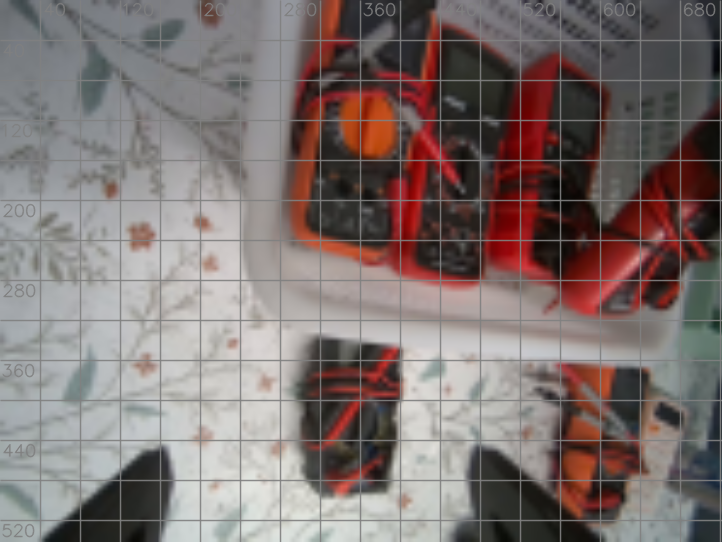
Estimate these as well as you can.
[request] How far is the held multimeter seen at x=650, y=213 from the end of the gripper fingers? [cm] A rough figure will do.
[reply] 24 cm.
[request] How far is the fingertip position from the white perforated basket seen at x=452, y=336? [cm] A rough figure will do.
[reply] 11 cm.
